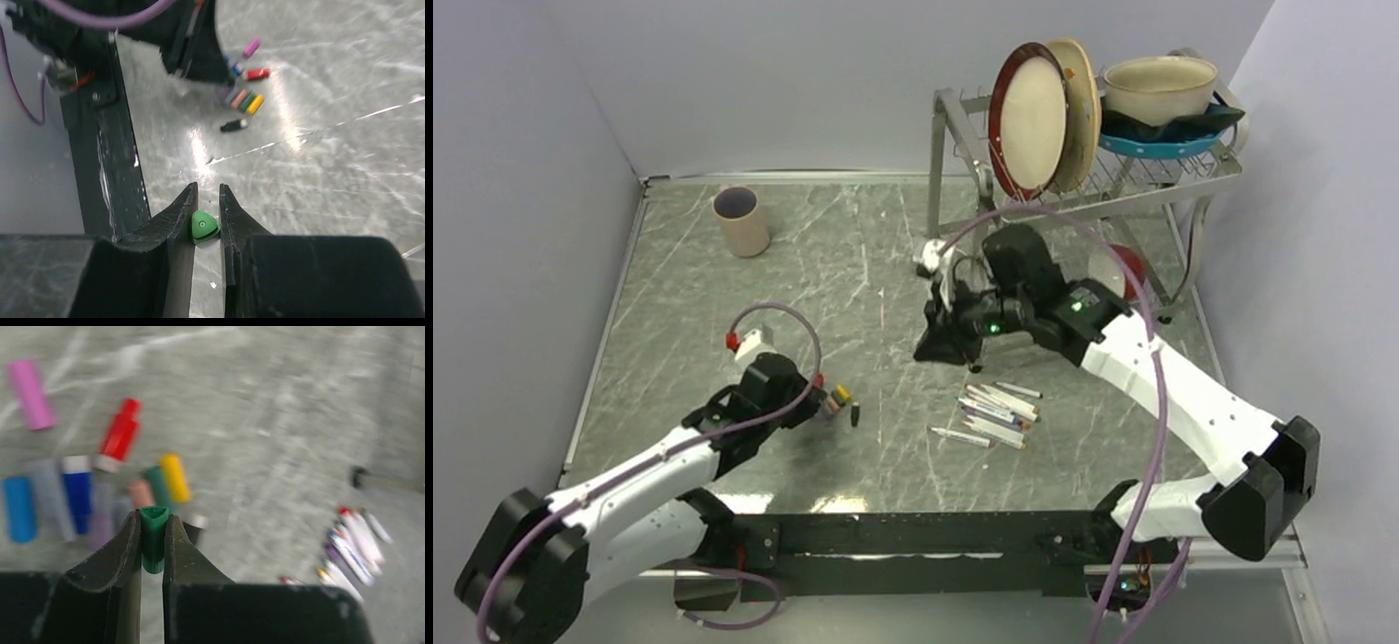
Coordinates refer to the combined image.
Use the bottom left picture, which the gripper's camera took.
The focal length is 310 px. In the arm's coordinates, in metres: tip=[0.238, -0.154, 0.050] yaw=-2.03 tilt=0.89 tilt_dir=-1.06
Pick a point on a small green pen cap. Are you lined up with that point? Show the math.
Small green pen cap: pixel (152, 544)
Where the gripper would land if it went straight down: (125, 505)
Gap right in the image ≈ -0.011 m (measured parallel to the ground, though from here the point appears right of the landing spot)
Gap up in the image ≈ -0.005 m
Image right, in the arm's axes = (cos(yaw), sin(yaw)) = (cos(-2.03), sin(-2.03)) = (-0.443, -0.896)
Image up, in the arm's axes = (-sin(yaw), cos(yaw)) = (0.896, -0.443)
Move = gap right × image right + gap up × image up = -0.011 × (-0.443, -0.896) + (-0.005) × (0.896, -0.443) = (0.000, 0.012) m
Target = tip + move = (0.238, -0.154) + (0.000, 0.012) = (0.238, -0.142) m
Length of the move = √(0.000² + 0.012²) = 0.012 m
Lined up (within 0.02 m)? 0.012 < 0.02, so yes
